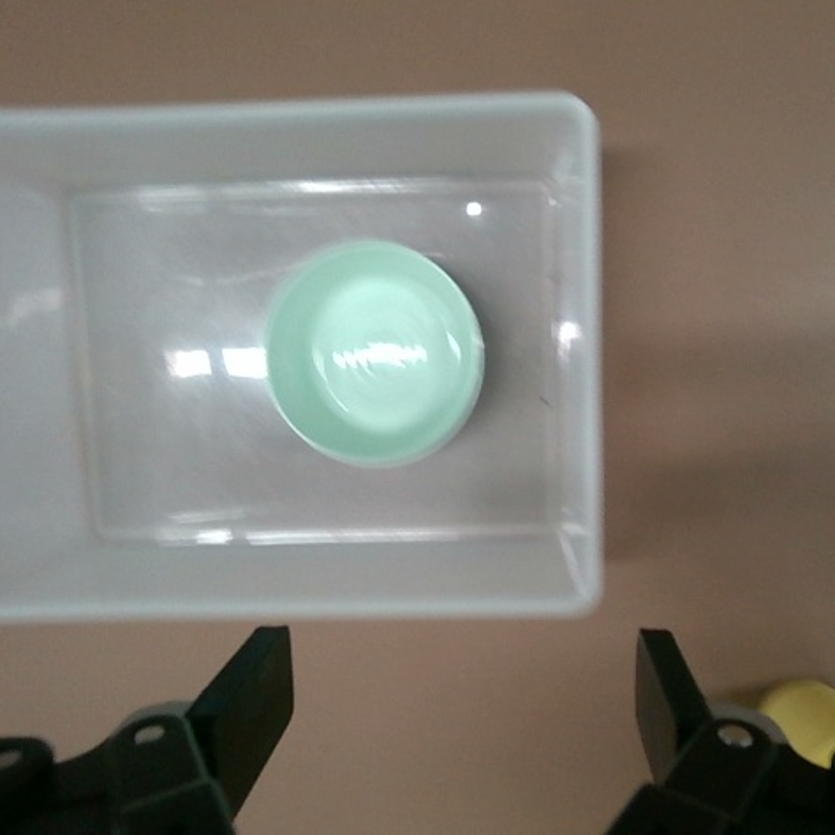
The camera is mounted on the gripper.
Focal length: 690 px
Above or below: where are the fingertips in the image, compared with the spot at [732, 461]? The fingertips appear below the spot at [732, 461] in the image.
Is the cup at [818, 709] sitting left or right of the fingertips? Hmm, right.
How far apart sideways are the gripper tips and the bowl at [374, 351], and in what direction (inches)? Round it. Best guess: 3 inches to the left.
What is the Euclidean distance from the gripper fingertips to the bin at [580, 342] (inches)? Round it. Close to 8 inches.
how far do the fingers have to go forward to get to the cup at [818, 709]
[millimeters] About 220 millimeters.
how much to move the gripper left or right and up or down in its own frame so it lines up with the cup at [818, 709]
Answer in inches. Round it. Move 8 inches to the right and 5 inches down.
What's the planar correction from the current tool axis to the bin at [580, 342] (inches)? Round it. Aligning the claw with the bin at [580, 342] in the gripper's frame takes 2 inches to the right and 3 inches up.
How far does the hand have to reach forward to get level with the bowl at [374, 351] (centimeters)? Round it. Close to 26 centimeters.
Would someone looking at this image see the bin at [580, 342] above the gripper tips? Yes.
